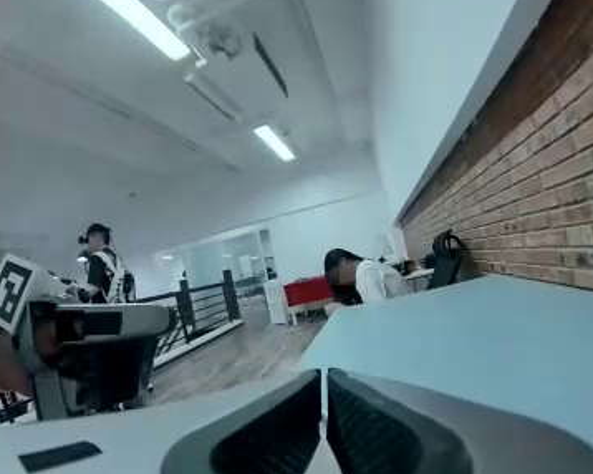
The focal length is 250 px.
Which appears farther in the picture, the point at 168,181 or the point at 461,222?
the point at 168,181

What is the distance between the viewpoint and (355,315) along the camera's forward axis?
3.281 feet

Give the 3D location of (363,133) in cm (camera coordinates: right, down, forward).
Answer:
(120.4, -192.9, 434.7)

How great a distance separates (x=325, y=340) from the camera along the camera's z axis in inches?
29.71

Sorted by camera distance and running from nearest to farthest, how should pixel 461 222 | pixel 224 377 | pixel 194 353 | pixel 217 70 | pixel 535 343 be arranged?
1. pixel 535 343
2. pixel 461 222
3. pixel 217 70
4. pixel 224 377
5. pixel 194 353

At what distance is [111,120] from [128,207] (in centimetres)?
260.1

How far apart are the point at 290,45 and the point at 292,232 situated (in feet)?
10.71

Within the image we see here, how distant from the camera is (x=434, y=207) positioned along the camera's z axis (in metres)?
1.92

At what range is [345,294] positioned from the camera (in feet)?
5.12

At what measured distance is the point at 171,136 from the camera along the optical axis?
138.81 inches

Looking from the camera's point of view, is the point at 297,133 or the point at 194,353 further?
the point at 297,133

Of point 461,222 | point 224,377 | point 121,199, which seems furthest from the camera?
point 121,199

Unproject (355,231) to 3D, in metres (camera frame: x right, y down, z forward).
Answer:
(1.110, -0.113, 4.650)

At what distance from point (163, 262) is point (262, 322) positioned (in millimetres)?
2384

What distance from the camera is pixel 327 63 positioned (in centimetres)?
255.2

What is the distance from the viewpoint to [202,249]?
16.918ft

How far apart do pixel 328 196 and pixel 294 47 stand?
2.86 m

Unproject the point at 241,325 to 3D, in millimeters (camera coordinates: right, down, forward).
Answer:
(-1186, 1842, 5055)

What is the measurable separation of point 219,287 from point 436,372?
487.3cm

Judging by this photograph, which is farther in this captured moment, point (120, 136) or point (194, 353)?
point (194, 353)

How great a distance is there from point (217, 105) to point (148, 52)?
0.88m

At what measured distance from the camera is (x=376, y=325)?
0.77m

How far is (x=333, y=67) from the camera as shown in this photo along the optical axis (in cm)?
262.2
